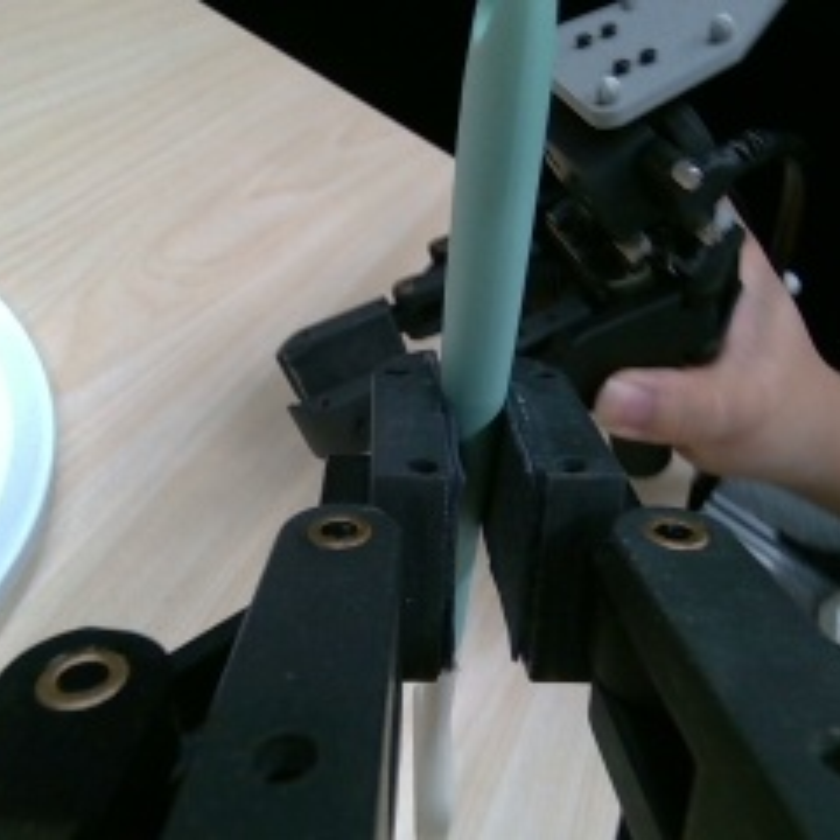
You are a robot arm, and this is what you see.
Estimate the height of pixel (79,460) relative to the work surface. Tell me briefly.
Its height is 0.0 cm.
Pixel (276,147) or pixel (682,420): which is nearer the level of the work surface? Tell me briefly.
It's pixel (276,147).
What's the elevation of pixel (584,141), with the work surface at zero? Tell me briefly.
Its height is 15.4 cm.
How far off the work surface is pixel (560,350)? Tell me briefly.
Its height is 11.0 cm.
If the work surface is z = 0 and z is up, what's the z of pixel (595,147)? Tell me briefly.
Its height is 15.4 cm.
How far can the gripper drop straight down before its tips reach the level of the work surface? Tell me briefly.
The drop is 15.7 cm.
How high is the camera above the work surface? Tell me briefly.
It's 23.4 cm up.
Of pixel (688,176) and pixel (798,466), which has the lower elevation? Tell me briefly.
Pixel (798,466) is lower.
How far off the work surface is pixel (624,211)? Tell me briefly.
Its height is 14.3 cm.
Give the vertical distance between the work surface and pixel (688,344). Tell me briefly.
Its height is 11.9 cm.
